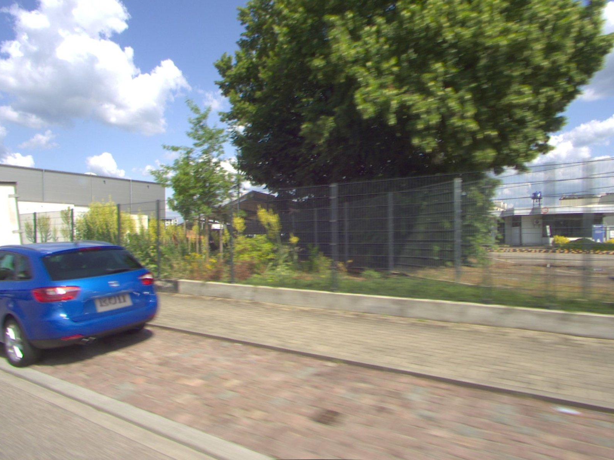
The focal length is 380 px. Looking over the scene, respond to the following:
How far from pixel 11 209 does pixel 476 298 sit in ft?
32.9

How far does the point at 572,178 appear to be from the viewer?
5.61m

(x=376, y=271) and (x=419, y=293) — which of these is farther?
(x=376, y=271)

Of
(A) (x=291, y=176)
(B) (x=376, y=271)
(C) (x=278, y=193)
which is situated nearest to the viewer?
(B) (x=376, y=271)

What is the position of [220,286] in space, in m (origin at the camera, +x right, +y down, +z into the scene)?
(-1.85, 1.18, 8.14)

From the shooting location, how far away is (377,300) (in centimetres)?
614

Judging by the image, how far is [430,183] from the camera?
12079 millimetres

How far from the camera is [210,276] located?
9.38 metres

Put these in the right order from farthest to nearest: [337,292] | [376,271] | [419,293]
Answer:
[376,271], [337,292], [419,293]

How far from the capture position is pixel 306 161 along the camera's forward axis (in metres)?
16.3

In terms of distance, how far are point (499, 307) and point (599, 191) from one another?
217 cm

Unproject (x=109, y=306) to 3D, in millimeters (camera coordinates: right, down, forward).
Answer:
(-2520, 949, 4873)

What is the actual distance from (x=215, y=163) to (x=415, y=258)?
7.35 metres

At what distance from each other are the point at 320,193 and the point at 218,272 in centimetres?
857

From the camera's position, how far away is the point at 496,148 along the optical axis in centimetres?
979

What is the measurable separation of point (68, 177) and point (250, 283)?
5775cm

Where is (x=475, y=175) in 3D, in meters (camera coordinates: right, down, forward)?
(4.42, -1.37, 9.83)

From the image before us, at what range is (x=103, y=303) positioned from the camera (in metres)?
4.78

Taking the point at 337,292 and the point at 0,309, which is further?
the point at 337,292

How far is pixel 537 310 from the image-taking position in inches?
195

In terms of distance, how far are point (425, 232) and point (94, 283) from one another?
876cm

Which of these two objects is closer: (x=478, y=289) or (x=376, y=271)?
(x=478, y=289)

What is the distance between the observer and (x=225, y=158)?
13975 mm
